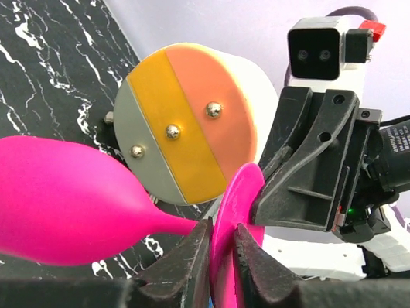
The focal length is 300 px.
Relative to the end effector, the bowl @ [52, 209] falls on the left.
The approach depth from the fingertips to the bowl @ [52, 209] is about 12 mm.
